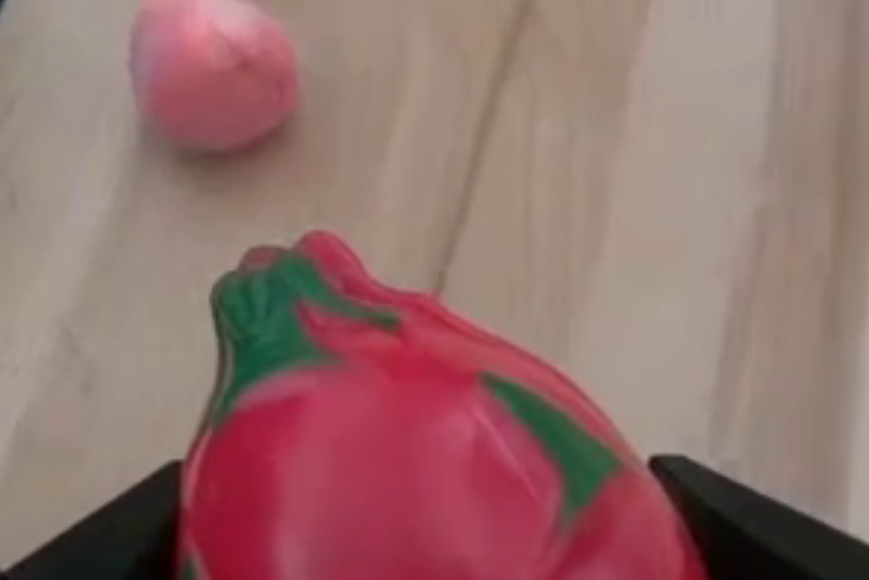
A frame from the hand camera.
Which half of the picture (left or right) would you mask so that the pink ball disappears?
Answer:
left
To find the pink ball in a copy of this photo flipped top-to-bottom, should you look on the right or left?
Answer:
left
